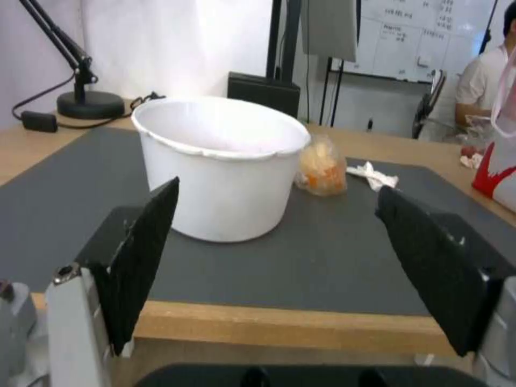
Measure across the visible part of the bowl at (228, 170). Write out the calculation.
Physical size ≈ 17.6 cm
Edges: (143, 155), (292, 183)
Size in pixels = √((292 − 143)² + (183 − 155)²) = 152 px
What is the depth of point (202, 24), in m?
0.751
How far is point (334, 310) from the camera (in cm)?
25.6
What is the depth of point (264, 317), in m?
0.242
